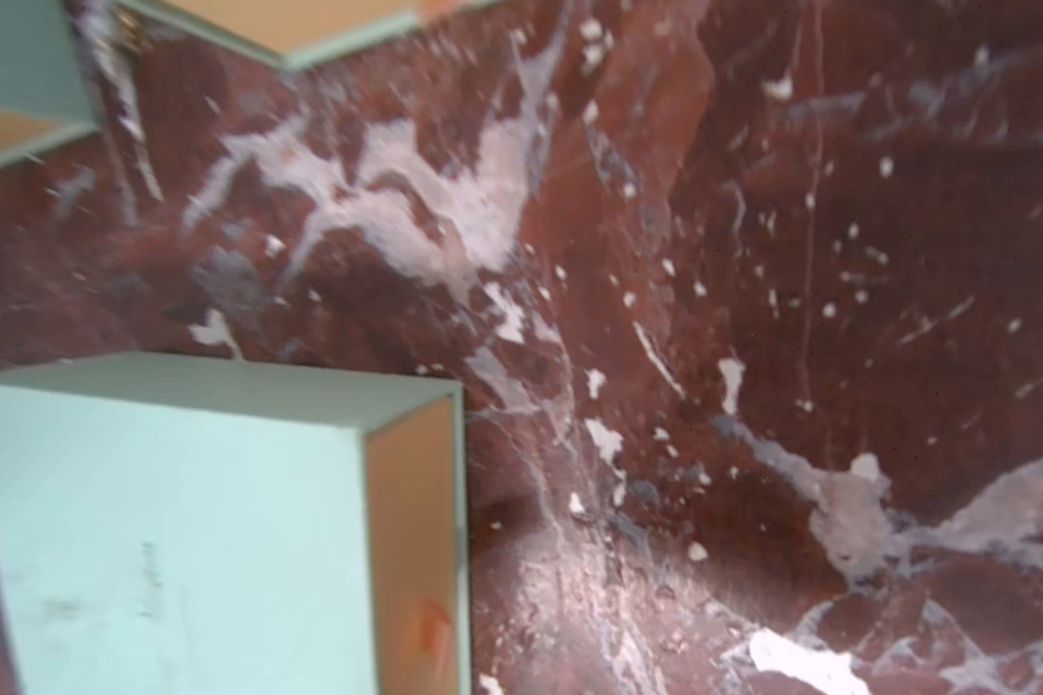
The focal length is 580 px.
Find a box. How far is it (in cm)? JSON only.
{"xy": [223, 511], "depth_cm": 10.8}
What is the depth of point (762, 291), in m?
0.11
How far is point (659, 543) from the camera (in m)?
0.12
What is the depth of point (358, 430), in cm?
9.9
